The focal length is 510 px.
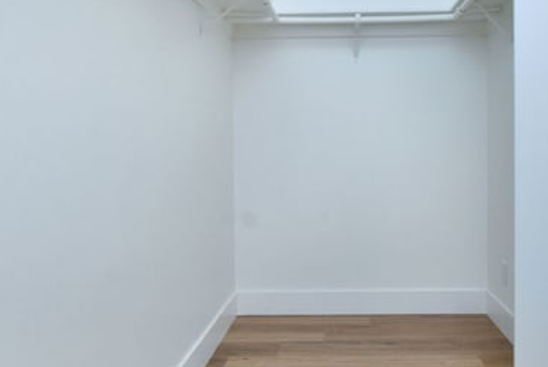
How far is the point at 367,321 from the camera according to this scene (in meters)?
3.52

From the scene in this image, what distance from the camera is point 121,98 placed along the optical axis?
5.78 feet

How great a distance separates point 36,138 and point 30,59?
0.19m

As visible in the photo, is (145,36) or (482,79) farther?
(482,79)

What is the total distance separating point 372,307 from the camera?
368 cm

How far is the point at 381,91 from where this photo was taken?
365cm

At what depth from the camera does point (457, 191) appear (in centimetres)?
363

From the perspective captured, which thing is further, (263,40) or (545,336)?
(263,40)

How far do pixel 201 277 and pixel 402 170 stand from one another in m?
1.68

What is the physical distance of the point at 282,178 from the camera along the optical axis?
3.69m

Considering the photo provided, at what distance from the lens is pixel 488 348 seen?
3.01 metres

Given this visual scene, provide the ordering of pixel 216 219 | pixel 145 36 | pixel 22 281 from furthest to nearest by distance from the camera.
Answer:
pixel 216 219 > pixel 145 36 > pixel 22 281

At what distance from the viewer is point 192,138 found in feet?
8.62

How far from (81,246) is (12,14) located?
2.13 ft

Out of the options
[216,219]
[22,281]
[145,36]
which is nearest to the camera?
[22,281]

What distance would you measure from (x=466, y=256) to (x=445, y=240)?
7.3 inches

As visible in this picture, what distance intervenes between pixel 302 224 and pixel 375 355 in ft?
3.62

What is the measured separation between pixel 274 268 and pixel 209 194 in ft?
3.28

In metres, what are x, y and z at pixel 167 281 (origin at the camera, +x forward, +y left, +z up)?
(2.20, 0.46, -0.43)

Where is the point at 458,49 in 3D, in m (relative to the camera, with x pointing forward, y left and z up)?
(3.61, -1.29, 0.93)

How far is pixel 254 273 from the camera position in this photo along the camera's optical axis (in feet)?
12.2

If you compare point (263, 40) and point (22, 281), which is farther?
point (263, 40)

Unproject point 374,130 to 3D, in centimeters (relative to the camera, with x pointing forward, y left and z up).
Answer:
(366, -71, 37)
